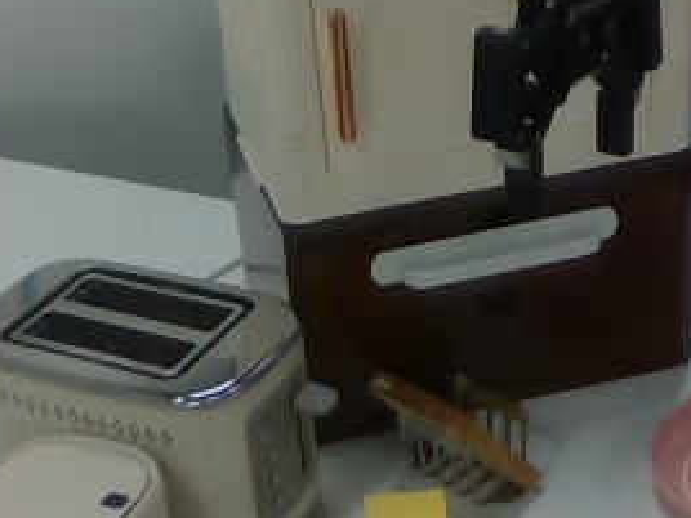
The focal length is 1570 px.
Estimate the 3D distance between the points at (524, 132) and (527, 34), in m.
0.052
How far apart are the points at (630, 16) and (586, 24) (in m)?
0.063
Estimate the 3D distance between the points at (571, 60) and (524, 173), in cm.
6.4
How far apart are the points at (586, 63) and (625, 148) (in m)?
0.079
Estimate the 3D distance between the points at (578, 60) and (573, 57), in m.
0.005
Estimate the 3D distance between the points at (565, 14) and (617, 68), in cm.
6.9
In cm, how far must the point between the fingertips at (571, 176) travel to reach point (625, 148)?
4.4
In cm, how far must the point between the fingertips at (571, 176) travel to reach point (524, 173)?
6.0
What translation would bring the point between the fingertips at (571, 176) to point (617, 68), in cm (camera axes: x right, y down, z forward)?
2.4, -5.9, -1.3
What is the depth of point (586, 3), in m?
0.838
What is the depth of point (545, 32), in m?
0.818
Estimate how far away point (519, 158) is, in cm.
84.1
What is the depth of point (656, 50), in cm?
90.4
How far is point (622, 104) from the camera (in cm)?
90.4
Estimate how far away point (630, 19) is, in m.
0.896
